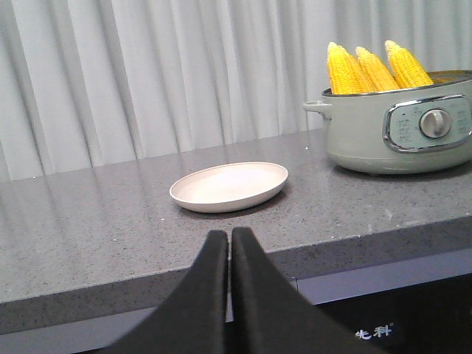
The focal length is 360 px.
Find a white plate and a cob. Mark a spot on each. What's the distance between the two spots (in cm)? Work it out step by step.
White plate: at (231, 187), depth ≈ 63.2 cm
Cob: at (410, 74), depth ≈ 65.5 cm
Gap in the image plane ≈ 37.7 cm
Depth gap = 65.5 − 63.2 = 2.3 cm
Straight-line distance = √(gap in the image plane² + depth gap²) = √(37.7² + 2.3²) = 37.8 cm
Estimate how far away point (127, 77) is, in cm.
96.6
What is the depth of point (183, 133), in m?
1.04
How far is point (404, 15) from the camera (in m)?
0.99
